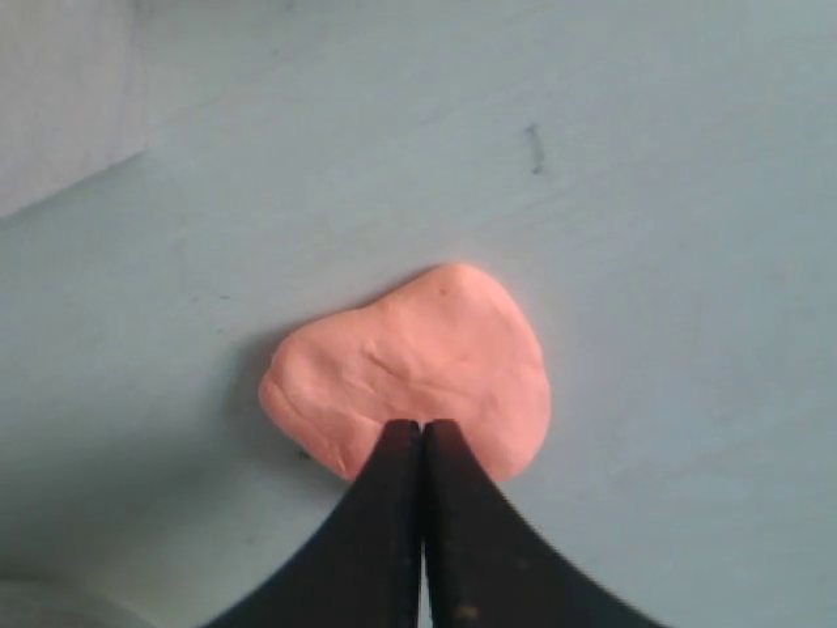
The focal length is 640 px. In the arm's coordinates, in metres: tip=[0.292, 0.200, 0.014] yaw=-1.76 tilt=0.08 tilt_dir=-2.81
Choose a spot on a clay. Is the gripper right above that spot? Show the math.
Clay: at (446, 347)
Spot straight below the gripper: (418, 392)
Error right in the picture ≈ 0.006 m
Error up in the picture ≈ 0.010 m
Picture right, in the arm's axes = (cos(yaw), sin(yaw)) = (cos(-1.76), sin(-1.76)) = (-0.188, -0.982)
Picture up, in the arm's axes = (-sin(yaw), cos(yaw)) = (0.982, -0.188)
Move = error right · picture right + error up · picture up = 0.006 · (-0.188, -0.982) + 0.010 · (0.982, -0.188) = (0.009, -0.008) m
New position = tip + move = (0.292, 0.200) + (0.009, -0.008) = (0.301, 0.192) m
Distance to move = √(0.009² + (-0.008)²) = 0.012 m
Lined up (within 0.02 m)? 0.012 < 0.02, so yes
